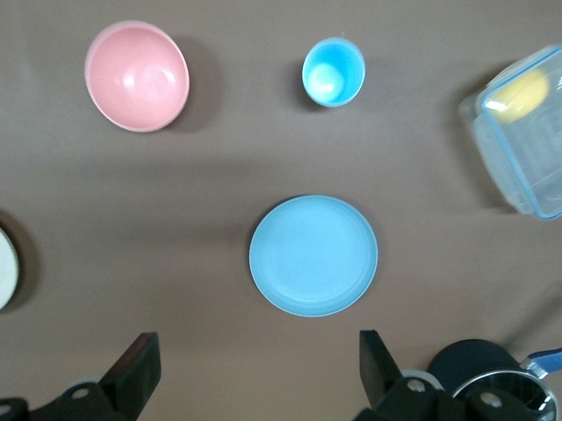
Tell me the distance between the point at (145,222) and the light blue plate at pixel (313,255). Give it in cm.
Answer:
27.7
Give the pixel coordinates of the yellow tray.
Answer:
Not visible.
What's the depth to the point at (443,46)? Give it in cm.
Answer:
48.8
How far away does the point at (422,283) sit from the point where this was shot? Give it in cm.
Answer:
56.5
